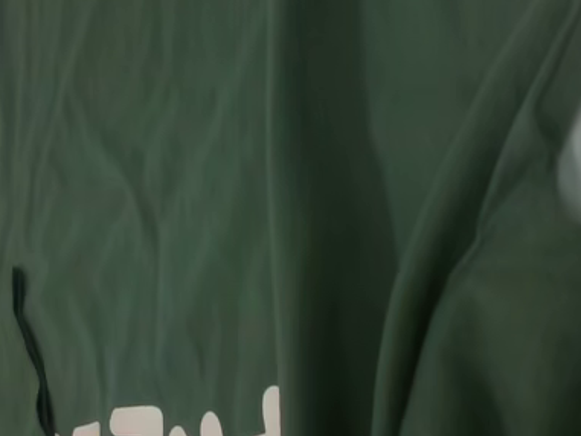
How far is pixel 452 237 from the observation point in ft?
0.83

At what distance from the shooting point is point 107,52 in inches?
17.58

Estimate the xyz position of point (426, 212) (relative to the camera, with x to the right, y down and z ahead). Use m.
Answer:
(0.037, -0.001, 0.258)

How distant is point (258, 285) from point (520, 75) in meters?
0.12

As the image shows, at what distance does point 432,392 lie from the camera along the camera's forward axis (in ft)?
0.83

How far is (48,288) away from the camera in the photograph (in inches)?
17.62

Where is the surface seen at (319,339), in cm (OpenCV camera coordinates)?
(0.9, 3.7, 28.1)

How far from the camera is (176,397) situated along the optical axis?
0.35m

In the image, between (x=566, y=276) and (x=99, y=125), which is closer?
(x=566, y=276)

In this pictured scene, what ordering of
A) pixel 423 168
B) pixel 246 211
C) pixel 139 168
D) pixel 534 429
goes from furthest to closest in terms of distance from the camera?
pixel 139 168 → pixel 246 211 → pixel 423 168 → pixel 534 429

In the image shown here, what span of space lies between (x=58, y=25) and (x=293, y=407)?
0.981 ft

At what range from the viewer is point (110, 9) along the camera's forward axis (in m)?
0.45

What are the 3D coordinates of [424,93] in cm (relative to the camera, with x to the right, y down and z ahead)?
(4.0, -3.7, 28.1)

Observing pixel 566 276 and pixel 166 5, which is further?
pixel 166 5

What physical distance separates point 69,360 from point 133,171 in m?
0.09

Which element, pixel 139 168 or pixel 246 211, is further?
pixel 139 168

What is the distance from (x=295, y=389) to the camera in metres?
0.28

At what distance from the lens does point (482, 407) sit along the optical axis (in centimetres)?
24.1

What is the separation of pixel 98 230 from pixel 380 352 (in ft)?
0.65

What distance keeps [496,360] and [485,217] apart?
38 mm

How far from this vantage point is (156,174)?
39.2 centimetres

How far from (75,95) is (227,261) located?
6.73 inches

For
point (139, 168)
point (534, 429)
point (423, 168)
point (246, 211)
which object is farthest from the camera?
point (139, 168)
